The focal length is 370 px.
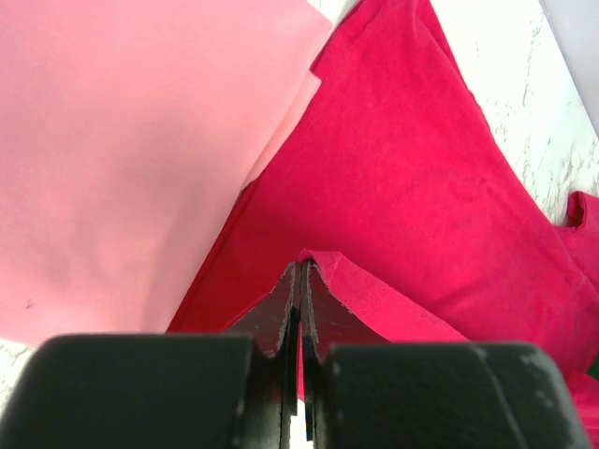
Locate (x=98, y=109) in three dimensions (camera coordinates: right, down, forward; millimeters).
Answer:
(-82, -46, 144)

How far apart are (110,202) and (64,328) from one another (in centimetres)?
5.3

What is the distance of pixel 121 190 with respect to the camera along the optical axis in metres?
0.155

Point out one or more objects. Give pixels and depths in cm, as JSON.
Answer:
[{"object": "crimson cloth", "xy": [413, 187], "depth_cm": 28.9}]

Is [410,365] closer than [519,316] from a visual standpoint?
Yes

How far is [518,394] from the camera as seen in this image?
3.1 centimetres

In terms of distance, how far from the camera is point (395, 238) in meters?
0.285

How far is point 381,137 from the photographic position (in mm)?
264

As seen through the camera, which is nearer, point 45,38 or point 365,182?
point 45,38

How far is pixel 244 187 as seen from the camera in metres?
0.209

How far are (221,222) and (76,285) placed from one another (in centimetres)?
6.9

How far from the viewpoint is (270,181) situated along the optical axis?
0.714 ft

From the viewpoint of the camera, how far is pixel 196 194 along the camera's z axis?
0.573ft

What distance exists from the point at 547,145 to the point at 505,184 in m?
0.131

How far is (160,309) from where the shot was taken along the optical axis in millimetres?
163

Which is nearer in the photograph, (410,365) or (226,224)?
(410,365)

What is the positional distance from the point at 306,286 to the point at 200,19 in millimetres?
134

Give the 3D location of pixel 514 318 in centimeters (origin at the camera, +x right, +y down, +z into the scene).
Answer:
(23.6, 10.5, 41.0)
